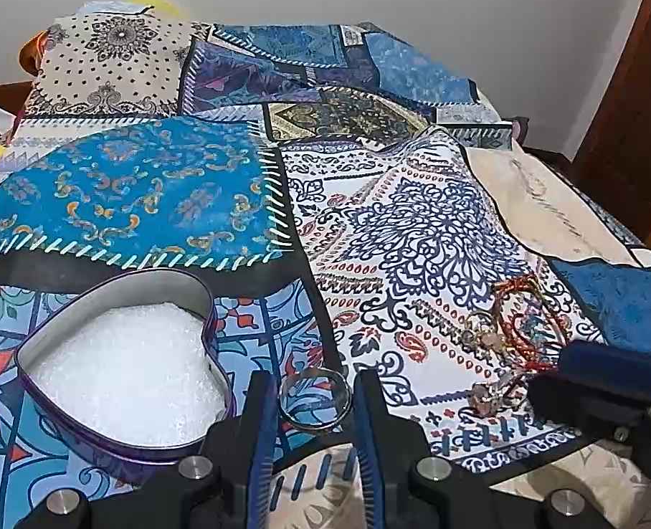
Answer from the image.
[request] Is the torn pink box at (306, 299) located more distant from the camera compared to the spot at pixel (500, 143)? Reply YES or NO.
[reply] I don't see any torn pink box in this image.
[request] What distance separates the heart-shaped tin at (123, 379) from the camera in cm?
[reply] I'd estimate 17.2 cm.
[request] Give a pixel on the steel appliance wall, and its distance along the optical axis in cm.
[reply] No steel appliance wall in view, so I can't say.
